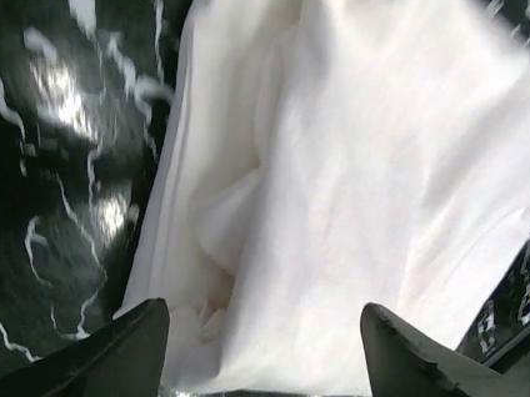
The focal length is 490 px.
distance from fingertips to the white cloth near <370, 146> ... 9.9 centimeters
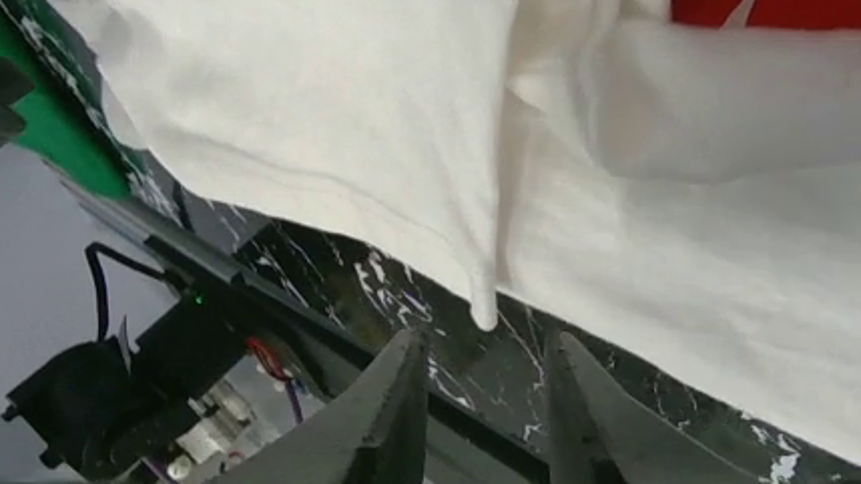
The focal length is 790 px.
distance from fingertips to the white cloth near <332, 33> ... 7.5 centimeters
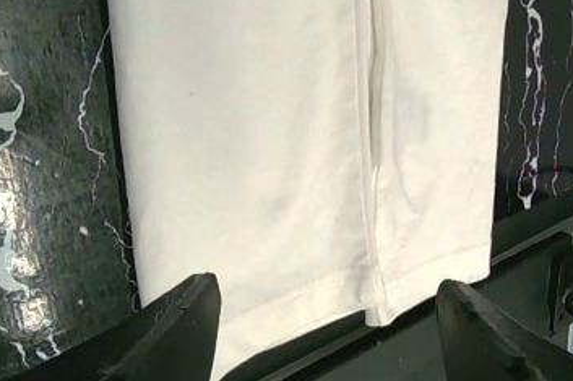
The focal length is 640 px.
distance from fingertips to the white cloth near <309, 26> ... 17.7 centimeters
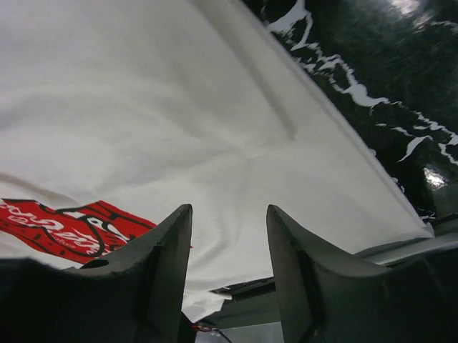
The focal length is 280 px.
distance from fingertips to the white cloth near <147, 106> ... 8.2 centimeters
